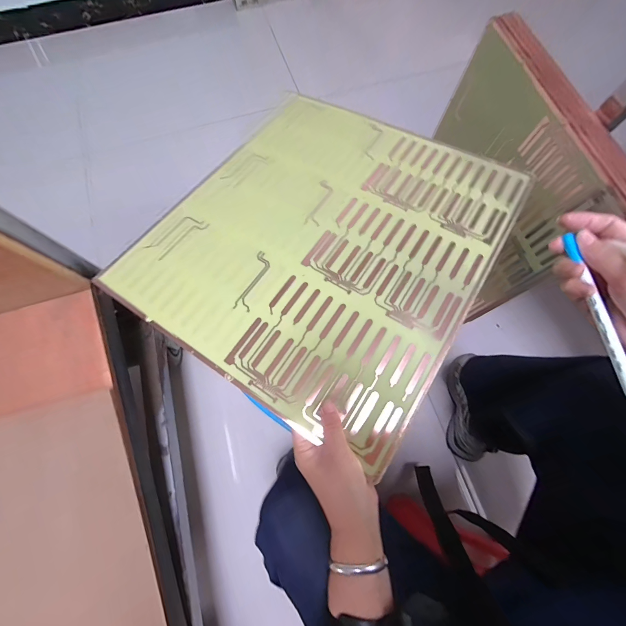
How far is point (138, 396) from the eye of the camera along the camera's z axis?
592mm

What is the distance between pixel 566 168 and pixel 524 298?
413mm

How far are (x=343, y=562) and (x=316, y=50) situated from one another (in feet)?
6.417

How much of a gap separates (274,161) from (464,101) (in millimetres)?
437

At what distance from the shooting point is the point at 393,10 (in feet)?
4.248

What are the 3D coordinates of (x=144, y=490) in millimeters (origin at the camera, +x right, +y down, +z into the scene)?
(-259, 274, 458)

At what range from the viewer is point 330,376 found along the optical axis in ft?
1.121

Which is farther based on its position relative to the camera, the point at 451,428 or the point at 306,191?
the point at 451,428

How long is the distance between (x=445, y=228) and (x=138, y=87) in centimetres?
171.1

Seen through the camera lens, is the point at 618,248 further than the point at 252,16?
No

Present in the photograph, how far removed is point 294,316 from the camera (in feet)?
1.210

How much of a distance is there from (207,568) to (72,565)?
0.344 metres

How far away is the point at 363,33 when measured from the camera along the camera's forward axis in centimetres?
138.4

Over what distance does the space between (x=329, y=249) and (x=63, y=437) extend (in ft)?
1.563

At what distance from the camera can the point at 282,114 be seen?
52.8 centimetres

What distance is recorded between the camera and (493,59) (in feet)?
1.722

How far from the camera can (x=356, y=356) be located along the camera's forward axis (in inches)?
13.79

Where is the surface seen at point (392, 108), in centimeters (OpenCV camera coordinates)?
(40.6, -104.9, 152.7)

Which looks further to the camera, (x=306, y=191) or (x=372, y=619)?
(x=306, y=191)

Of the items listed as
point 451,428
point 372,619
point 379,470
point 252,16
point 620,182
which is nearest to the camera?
point 372,619

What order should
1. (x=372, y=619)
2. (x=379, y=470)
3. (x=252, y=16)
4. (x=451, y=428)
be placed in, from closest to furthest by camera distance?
(x=372, y=619), (x=379, y=470), (x=451, y=428), (x=252, y=16)

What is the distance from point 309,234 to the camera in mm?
419

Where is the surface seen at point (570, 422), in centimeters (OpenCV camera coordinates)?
(40.1, 17.1, 46.3)
